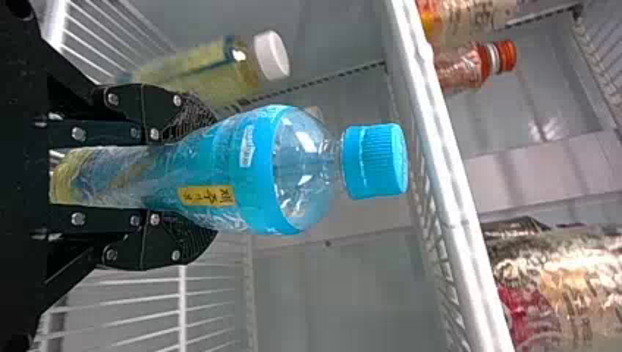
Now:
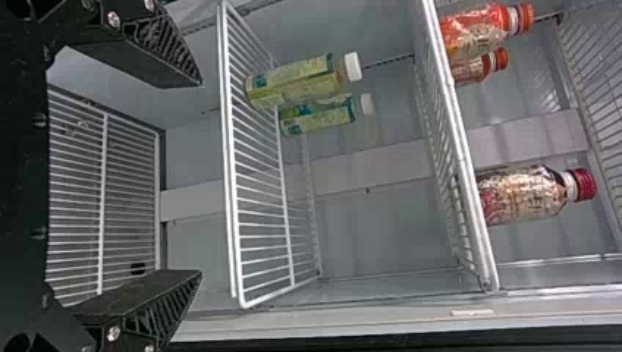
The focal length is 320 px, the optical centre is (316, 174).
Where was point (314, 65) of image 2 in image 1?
[205, 54]
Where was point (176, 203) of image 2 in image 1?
hidden
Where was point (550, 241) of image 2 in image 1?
hidden
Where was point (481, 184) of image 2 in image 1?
[501, 269]
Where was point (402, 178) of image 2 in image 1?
[373, 227]
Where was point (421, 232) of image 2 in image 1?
[402, 307]
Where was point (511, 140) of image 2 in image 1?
[523, 173]
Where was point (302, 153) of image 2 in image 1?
hidden
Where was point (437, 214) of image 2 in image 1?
[424, 281]
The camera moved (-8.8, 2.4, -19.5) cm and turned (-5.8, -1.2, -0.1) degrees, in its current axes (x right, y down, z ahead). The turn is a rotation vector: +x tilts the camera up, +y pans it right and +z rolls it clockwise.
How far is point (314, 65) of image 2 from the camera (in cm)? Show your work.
Match in image 1: (205, 54)
Lens distortion: small
Corrected for the turn = (205, 54) rotated by (5.8, 1.2, 0.1) degrees = (208, 16)
Shift in x = 208 - 314 = -106 px
Pixels from centre = 208 - 316 = -108 px
Depth = (focal length * move right - pixels from centre * move ahead) / shift = (320 * (-8.8) - (-108) * (-19.5)) / (-106) = (-2816 - 2106) / (-106) = -4922 / (-106) = 46.4 cm
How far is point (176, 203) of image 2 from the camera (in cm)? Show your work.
Match in image 1: hidden, so can't triangulate
Estimated depth ~ 86.6 cm
